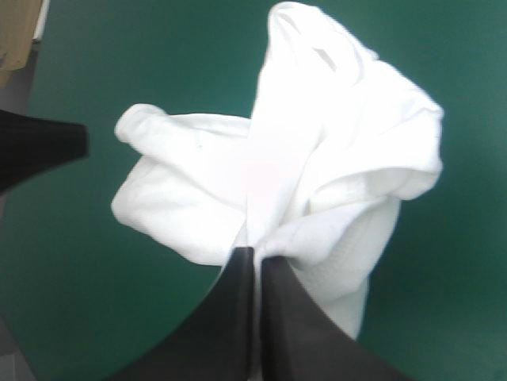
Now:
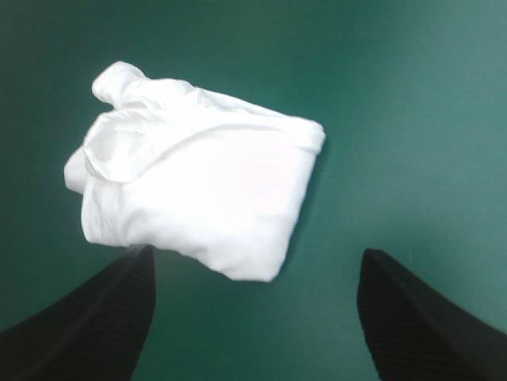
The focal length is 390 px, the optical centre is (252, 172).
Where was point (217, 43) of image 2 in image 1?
[231, 70]
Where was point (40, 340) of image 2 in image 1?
on the gripper
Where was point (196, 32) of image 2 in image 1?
[214, 64]
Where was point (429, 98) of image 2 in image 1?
[434, 84]
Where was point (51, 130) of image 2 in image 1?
[118, 172]
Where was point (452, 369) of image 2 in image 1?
on the gripper
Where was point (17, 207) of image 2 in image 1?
[99, 241]
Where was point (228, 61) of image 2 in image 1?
[240, 85]
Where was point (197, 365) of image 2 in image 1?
out of view
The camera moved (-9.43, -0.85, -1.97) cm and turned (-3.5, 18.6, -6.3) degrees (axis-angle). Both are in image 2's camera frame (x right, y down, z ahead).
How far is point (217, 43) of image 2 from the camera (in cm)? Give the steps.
Same point in image 1: (231, 70)
Lens distortion: small
Corrected for the turn = (231, 70) rotated by (3.5, -18.6, 6.3) degrees = (110, 27)
Parallax in x = 110 - 217 = -107 px
Pixels from centre = 110 - 252 = -142 px
Depth = (focal length * move right - pixels from centre * move ahead) / parallax = (390 * (-9.43) - (-142) * (-1.97)) / (-107) = (-3677.7 - 279.74) / (-107) = -3957.44 / (-107) = 37.0 cm
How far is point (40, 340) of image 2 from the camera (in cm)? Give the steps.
Same point in image 1: it moves with the camera, so can't triangulate
Estimated depth ≈ 7.0 cm
